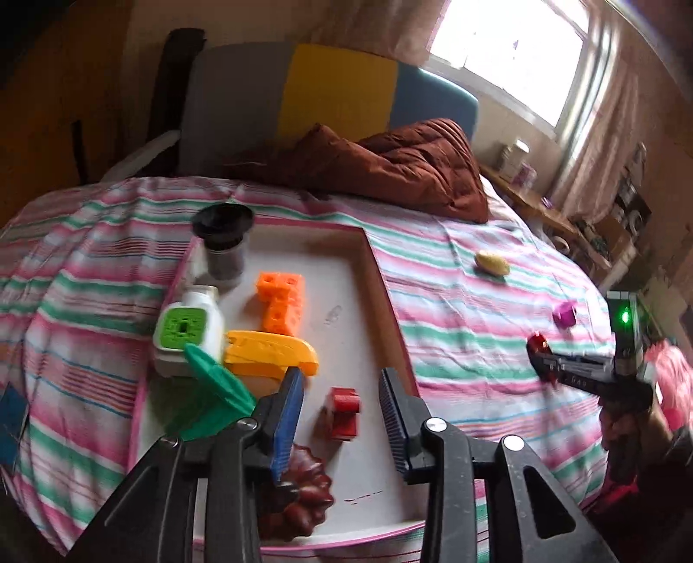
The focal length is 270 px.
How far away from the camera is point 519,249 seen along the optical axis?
0.49 m

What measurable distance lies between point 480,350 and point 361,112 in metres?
0.87

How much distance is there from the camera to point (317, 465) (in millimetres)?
129

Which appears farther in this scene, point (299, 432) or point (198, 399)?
point (299, 432)

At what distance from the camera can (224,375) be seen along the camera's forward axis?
14.1cm

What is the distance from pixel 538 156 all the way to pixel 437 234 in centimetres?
151.0

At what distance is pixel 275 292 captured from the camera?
0.23m

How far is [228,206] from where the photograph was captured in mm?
220

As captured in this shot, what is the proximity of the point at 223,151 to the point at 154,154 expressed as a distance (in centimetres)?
26.6

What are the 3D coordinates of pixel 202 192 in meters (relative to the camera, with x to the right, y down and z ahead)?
(-0.221, -0.176, 0.358)

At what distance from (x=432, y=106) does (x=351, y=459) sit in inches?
42.68

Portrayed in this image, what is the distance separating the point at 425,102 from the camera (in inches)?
29.34

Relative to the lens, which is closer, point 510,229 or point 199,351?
point 199,351

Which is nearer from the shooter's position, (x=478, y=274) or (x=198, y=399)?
(x=198, y=399)

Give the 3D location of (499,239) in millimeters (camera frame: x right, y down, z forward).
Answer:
(339, -135, 485)

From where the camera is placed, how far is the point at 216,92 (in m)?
0.64

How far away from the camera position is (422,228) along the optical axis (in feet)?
1.38

